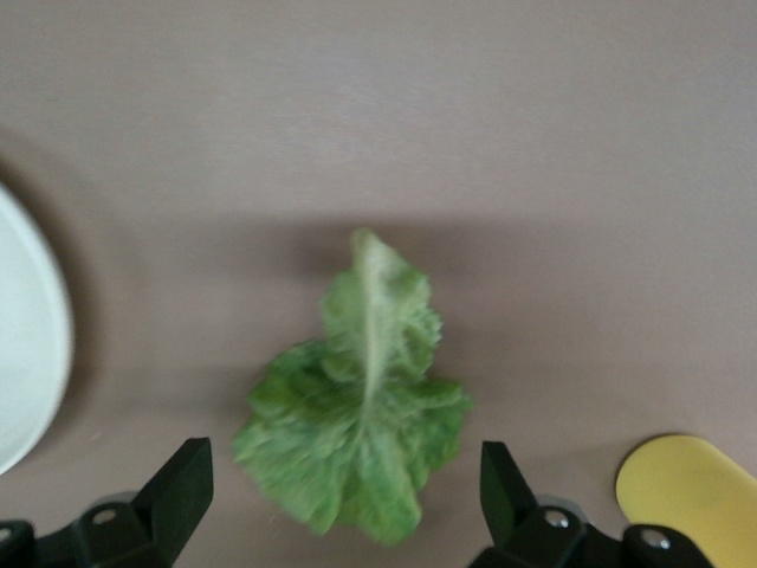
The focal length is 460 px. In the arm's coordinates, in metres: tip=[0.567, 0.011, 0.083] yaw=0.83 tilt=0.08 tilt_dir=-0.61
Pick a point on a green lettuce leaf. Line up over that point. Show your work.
Green lettuce leaf: pixel (362, 401)
Going straight down, the gripper lands at: (357, 373)
Gap right in the image ~ 0.002 m
Gap up in the image ~ -0.016 m
Image right, in the arm's axes = (cos(yaw), sin(yaw)) = (cos(0.83), sin(0.83)) = (0.675, 0.738)
Image up, in the arm's axes = (-sin(yaw), cos(yaw)) = (-0.738, 0.675)
Move = gap right * image right + gap up * image up = 0.002 * (0.675, 0.738) + (-0.016) * (-0.738, 0.675) = (0.013, -0.009) m
Goal = tip + move = (0.567, 0.011) + (0.013, -0.009) = (0.580, 0.002) m
Length of the move = sqrt(0.013**2 + (-0.009)**2) = 0.016 m
Lined up already (within 0.02 m)? 0.016 < 0.02, so yes
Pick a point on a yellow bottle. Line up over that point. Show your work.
Yellow bottle: pixel (691, 485)
Going straight down, the gripper lands at: (357, 373)
Gap right in the image ~ 0.167 m
Gap up in the image ~ -0.055 m
Image right, in the arm's axes = (cos(yaw), sin(yaw)) = (cos(0.83), sin(0.83)) = (0.675, 0.738)
Image up, in the arm's axes = (-sin(yaw), cos(yaw)) = (-0.738, 0.675)
Move = gap right * image right + gap up * image up = 0.167 * (0.675, 0.738) + (-0.055) * (-0.738, 0.675) = (0.153, 0.086) m
Goal = tip + move = (0.567, 0.011) + (0.153, 0.086) = (0.720, 0.097) m
Length of the move = sqrt(0.153**2 + 0.086**2) = 0.176 m
Lined up already (within 0.02 m)? 0.176 >= 0.02, so no
